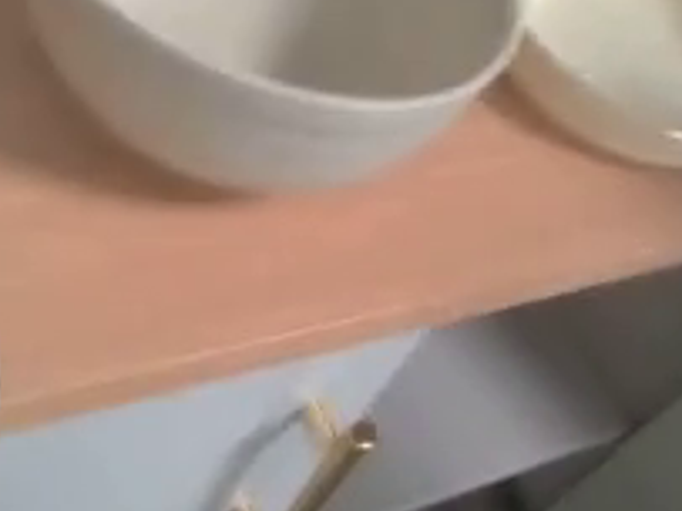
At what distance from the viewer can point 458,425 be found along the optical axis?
78.0 cm

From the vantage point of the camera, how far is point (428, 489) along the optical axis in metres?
0.735

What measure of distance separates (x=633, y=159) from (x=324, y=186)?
0.472 ft

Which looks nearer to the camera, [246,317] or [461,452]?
[246,317]

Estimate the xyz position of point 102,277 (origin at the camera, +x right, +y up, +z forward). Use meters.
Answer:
(-0.057, -0.005, 0.261)

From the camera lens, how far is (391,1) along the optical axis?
0.343 m

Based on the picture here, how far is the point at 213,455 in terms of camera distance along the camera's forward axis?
0.392 m

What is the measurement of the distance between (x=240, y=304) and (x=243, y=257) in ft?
0.056

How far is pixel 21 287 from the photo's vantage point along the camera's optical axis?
0.250 meters

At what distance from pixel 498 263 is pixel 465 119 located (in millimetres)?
63

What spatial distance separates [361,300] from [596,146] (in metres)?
0.136

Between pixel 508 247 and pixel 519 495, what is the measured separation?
0.660m

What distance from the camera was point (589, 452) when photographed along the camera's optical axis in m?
0.861

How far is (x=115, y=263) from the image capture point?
0.266 meters

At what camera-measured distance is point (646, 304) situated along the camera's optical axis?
804 millimetres

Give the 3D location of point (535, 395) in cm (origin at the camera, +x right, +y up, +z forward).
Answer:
(14.7, -10.6, 82.6)

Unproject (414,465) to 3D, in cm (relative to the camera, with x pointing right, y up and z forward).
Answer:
(5.1, -14.4, 74.4)

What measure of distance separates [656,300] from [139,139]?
1.943 ft

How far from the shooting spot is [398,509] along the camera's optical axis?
2.343 feet

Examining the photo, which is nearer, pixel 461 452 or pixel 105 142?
pixel 105 142
